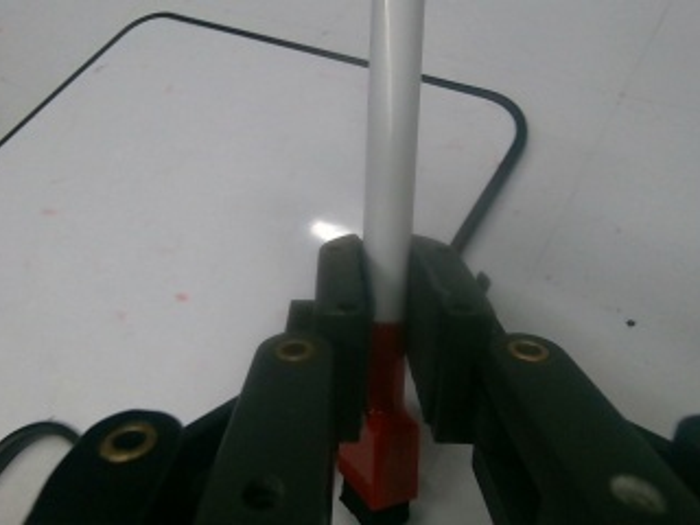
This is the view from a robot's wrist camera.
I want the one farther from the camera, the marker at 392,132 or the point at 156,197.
point at 156,197
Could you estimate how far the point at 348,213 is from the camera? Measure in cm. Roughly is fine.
15
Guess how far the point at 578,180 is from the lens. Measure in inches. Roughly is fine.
6
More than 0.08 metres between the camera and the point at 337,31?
Yes.
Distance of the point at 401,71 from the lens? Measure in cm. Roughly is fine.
8
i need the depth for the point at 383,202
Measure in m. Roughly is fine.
0.09
